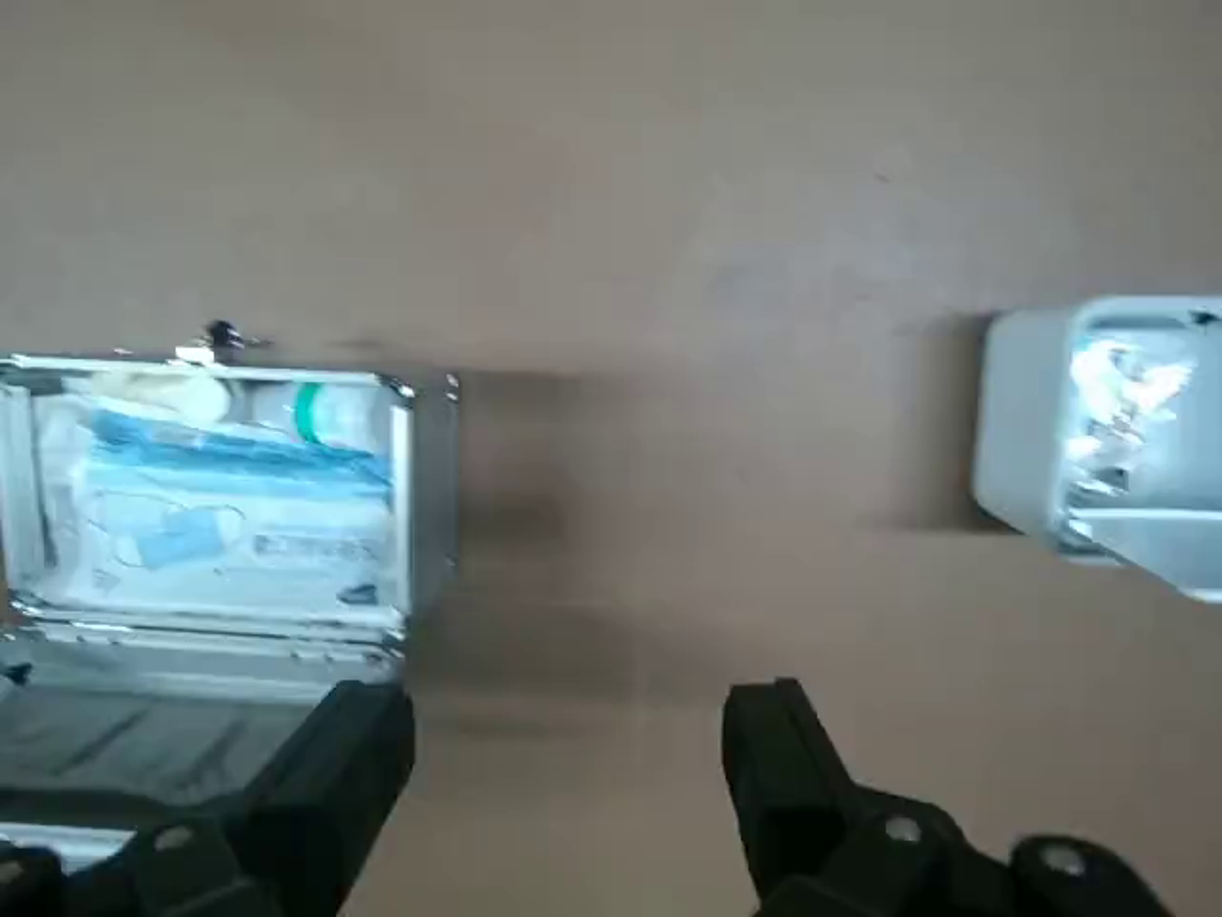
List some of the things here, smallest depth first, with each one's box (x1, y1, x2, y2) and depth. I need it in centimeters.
white plastic bottle: [250, 382, 393, 455]; 43.1 cm
white plastic bottle: [78, 373, 241, 428]; 43.5 cm
silver metal case: [0, 340, 460, 865]; 44.8 cm
white trash bin: [974, 296, 1222, 602]; 50.3 cm

